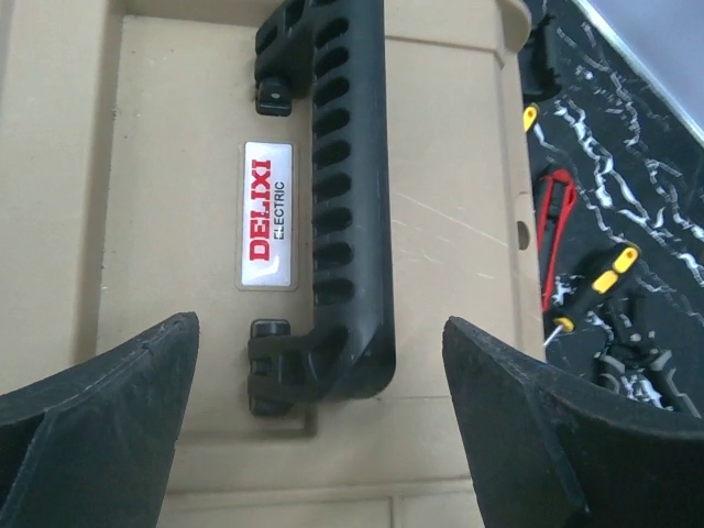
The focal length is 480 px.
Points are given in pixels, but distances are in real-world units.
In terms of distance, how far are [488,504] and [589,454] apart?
5.0 cm

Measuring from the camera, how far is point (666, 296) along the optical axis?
0.47m

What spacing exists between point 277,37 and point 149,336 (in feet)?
0.39

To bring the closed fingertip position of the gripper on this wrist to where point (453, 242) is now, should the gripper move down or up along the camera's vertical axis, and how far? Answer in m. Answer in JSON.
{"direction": "up", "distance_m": 0.027}

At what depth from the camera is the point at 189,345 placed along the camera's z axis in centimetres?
14.0

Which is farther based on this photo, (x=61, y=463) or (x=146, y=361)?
(x=146, y=361)

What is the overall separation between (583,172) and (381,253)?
41.5 centimetres

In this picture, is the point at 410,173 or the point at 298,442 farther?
the point at 410,173

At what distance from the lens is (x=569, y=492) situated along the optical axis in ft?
0.25

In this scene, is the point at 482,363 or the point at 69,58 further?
the point at 69,58

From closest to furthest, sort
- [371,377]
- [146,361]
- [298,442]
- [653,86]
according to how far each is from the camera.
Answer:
[146,361], [371,377], [298,442], [653,86]

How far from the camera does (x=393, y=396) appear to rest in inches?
6.52

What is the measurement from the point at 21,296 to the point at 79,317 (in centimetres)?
1.9

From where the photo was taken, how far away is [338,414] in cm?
16.1

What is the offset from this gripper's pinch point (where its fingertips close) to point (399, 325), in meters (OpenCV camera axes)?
(0.028, 0.003, 0.022)

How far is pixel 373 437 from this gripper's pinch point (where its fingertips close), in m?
0.05

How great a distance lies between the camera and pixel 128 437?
9.6 centimetres

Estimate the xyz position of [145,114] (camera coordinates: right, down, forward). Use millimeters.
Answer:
(-78, -56, 174)

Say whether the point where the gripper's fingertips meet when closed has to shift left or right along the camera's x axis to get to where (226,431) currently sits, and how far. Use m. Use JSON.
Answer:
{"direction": "left", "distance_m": 0.032}

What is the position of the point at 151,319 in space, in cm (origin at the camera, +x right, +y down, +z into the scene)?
(-7.1, 2.0, 16.5)

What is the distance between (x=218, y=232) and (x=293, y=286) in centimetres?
3.4

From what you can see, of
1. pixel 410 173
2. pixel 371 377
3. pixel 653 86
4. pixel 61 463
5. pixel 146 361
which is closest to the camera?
pixel 61 463

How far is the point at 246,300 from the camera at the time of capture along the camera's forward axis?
17.2 centimetres

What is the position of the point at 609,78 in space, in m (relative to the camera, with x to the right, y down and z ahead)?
(0.268, -0.193, 0.508)

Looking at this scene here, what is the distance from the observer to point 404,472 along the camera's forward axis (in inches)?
6.38

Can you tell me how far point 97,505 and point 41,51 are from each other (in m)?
0.15

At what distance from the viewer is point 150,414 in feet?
0.35
